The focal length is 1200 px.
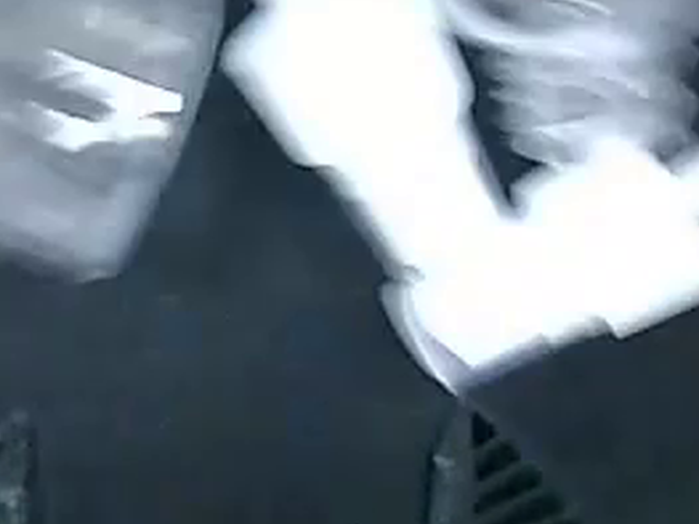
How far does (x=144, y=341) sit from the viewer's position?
0.193 metres

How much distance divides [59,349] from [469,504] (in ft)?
0.313

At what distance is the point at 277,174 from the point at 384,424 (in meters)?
0.050

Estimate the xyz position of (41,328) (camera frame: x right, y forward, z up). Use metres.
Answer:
(-0.049, 0.189, -0.011)

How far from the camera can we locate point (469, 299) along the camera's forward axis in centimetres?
18.8

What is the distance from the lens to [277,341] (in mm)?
197

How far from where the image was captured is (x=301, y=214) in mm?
189

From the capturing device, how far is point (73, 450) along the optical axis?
0.199 meters

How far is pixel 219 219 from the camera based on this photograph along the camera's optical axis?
0.187 meters

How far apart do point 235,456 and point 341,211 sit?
1.85 inches

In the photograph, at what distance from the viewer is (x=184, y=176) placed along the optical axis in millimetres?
182

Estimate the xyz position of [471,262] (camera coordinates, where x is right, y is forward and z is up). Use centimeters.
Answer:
(1.8, 18.5, 0.0)

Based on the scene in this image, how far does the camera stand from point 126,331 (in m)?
0.192

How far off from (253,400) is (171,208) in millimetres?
37

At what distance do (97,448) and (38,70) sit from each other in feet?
0.217

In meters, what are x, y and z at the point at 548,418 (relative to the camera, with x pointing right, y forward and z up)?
(0.033, 0.211, -0.027)

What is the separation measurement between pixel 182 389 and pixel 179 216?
0.031m

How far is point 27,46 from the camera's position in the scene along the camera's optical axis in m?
0.169
